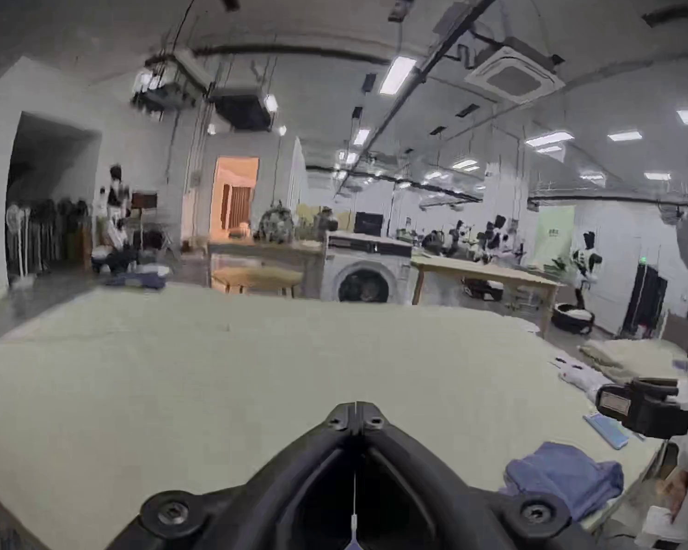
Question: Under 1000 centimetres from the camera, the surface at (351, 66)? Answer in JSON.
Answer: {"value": true}

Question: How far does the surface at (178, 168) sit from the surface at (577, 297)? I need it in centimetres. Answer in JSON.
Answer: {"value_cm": 828.9}

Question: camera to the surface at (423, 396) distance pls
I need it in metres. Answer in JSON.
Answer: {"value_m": 0.555}

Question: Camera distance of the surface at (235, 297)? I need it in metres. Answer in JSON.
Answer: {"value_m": 1.058}

